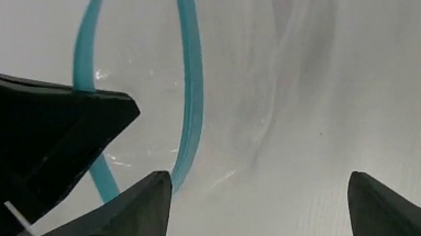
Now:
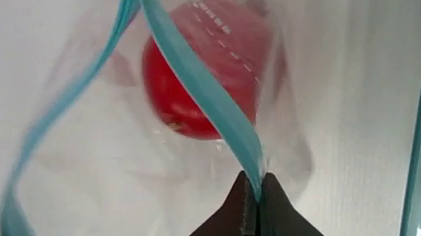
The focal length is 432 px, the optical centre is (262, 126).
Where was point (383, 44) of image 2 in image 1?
out of view
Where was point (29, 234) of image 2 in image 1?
hidden
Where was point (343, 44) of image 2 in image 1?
out of view
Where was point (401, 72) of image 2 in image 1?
out of view
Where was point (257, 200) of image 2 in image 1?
on the gripper
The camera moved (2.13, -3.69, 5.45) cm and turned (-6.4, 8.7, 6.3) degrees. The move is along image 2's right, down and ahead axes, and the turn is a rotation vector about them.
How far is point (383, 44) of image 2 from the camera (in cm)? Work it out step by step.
Same point in image 1: out of view, so can't triangulate
Depth by eye ≈ 24.4 cm
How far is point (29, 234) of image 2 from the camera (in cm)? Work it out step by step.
Same point in image 1: hidden, so can't triangulate
Depth by eye ≈ 39.0 cm
